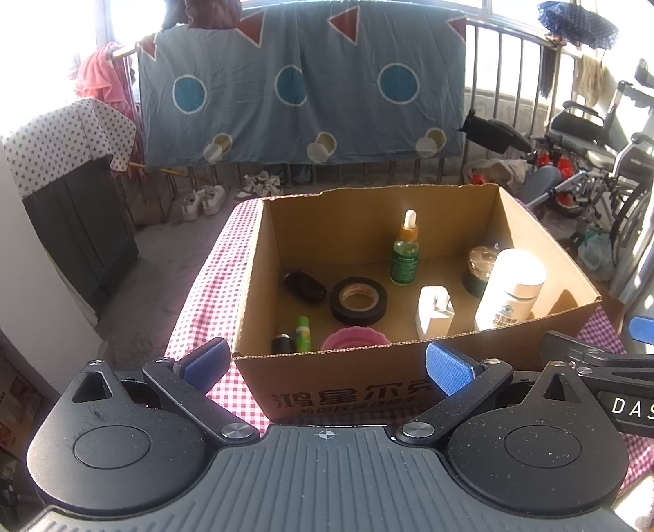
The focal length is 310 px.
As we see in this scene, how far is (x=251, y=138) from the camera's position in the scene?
141.2 cm

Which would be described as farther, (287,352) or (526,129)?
(526,129)

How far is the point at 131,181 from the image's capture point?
147.3 centimetres

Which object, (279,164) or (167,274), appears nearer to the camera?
(167,274)

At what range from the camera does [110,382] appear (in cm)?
6.9

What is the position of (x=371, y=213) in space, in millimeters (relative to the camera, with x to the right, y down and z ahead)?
(51, -66, 351)

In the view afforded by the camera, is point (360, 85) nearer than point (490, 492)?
No

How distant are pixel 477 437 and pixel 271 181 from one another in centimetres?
146.9

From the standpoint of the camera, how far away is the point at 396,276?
356 mm

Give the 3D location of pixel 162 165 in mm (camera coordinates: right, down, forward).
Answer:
(-928, -579, 1467)

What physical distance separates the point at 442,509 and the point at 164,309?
110.4 centimetres

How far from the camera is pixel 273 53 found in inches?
45.12

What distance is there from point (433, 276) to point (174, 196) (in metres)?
1.674

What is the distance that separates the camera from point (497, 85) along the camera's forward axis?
1212 millimetres

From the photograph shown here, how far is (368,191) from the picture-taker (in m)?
0.333

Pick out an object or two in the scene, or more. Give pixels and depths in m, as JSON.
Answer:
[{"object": "counter", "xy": [213, 286], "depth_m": 0.383}]

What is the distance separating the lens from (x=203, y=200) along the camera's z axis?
143.8 cm

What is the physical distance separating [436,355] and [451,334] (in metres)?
0.205
